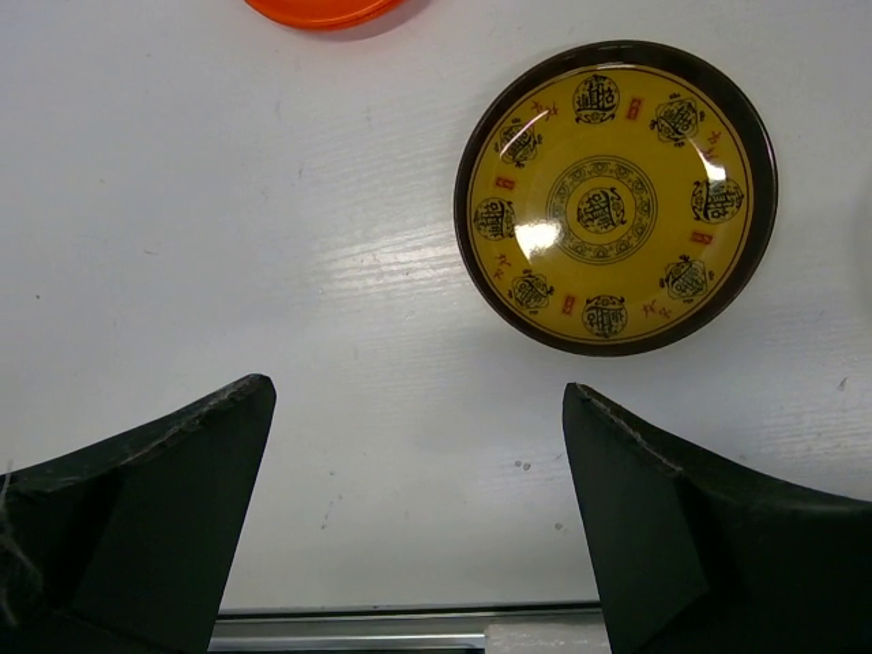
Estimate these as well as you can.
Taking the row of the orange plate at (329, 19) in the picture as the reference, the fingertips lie below it.
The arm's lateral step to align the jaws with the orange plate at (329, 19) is 0.053 meters left.
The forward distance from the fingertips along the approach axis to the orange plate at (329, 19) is 0.224 meters.
